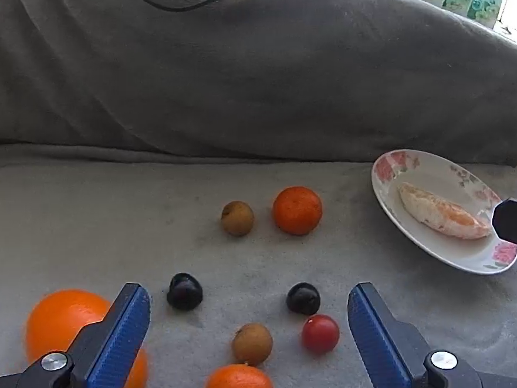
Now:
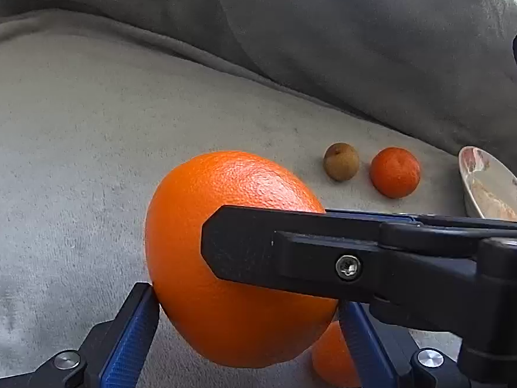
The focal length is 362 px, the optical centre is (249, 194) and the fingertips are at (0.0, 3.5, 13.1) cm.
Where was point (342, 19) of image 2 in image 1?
[209, 86]
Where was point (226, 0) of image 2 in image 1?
[108, 105]
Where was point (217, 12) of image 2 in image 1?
[107, 115]
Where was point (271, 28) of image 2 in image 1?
[154, 114]
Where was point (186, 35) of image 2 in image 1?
[93, 140]
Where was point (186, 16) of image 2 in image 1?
[84, 126]
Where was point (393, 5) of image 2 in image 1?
[249, 57]
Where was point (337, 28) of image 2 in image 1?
[209, 95]
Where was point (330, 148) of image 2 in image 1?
[223, 209]
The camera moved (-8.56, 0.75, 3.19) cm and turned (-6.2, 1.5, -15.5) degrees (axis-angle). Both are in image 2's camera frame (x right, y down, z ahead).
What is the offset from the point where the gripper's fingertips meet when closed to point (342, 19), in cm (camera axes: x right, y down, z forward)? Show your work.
Match in image 1: (209, 86)
Lens distortion: too large to triangulate
Estimated depth ~ 25.7 cm
Right of the camera ~ 7.4 cm
Down from the camera ~ -13.9 cm
Offset = (right, down, depth) - fingertips = (7.4, -13.9, 25.7) - (0.0, 3.5, 13.1) = (7.4, -17.4, 12.6) cm
Between the fingers? no
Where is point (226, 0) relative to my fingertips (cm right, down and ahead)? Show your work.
Match in image 1: (108, 105)
Lens distortion: too large to triangulate
Estimated depth ~ 25.2 cm
Right of the camera ~ -1.8 cm
Down from the camera ~ -15.1 cm
Offset = (right, down, depth) - fingertips = (-1.8, -15.1, 25.2) - (0.0, 3.5, 13.1) = (-1.8, -18.6, 12.1) cm
Between the fingers? no
